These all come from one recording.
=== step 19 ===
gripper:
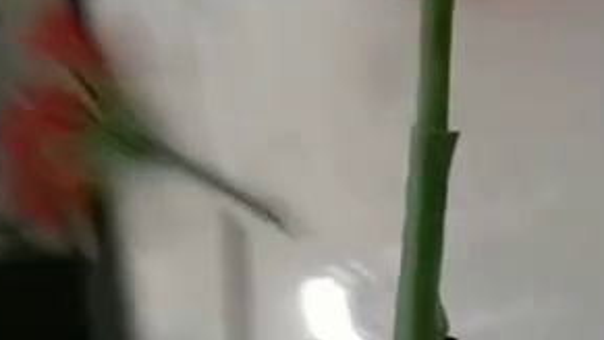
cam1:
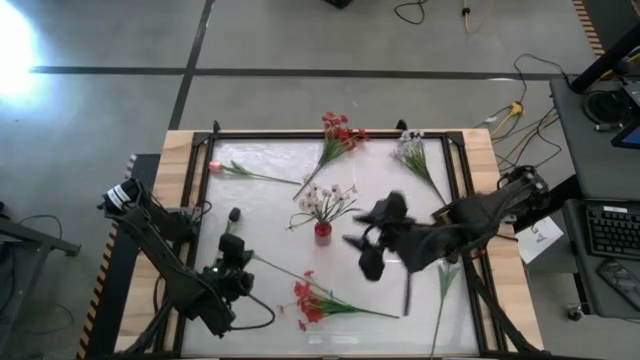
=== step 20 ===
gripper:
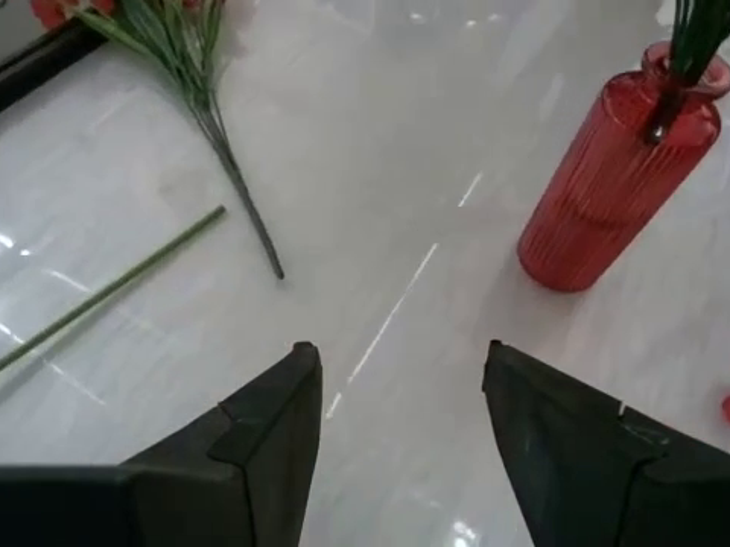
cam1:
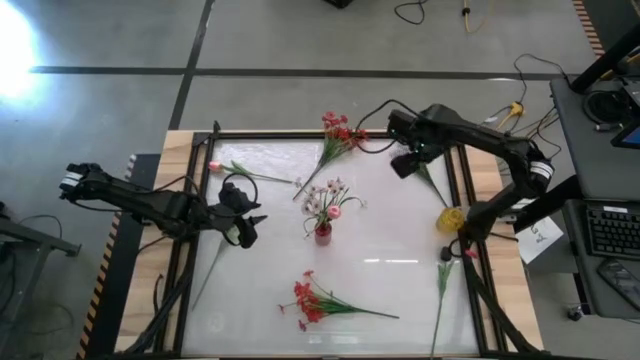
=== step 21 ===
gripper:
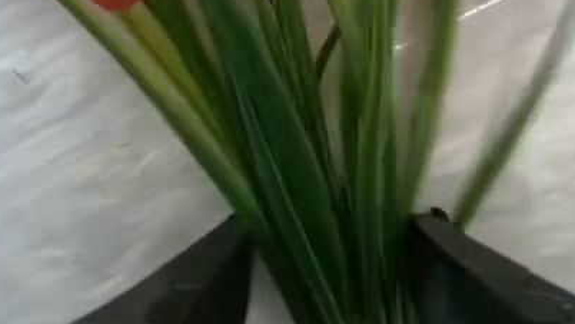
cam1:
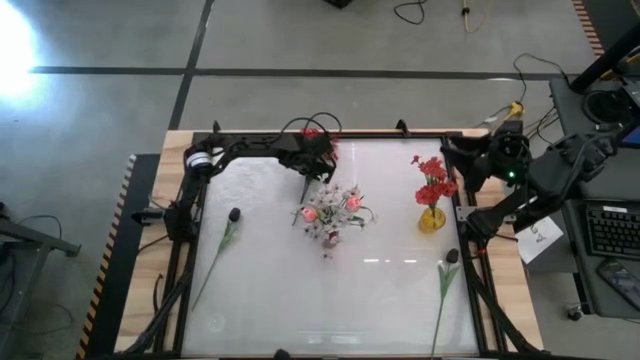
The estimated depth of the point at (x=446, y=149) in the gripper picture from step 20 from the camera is 35.2 centimeters.
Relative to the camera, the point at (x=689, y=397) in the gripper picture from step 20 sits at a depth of 26.3 centimeters.
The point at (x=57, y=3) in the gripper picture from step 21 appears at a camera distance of 9.4 centimeters.
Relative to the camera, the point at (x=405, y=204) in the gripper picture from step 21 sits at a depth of 9.9 centimeters.
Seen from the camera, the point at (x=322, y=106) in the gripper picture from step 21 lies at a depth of 9.7 centimeters.
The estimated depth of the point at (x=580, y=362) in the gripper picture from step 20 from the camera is 27.0 centimeters.
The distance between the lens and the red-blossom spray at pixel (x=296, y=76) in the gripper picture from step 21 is 9.6 centimeters.
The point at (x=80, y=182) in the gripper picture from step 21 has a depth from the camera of 10.0 centimeters.
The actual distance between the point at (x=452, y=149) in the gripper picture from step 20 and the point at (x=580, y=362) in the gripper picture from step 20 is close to 17.0 centimeters.
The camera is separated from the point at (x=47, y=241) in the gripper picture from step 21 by 10.1 centimeters.
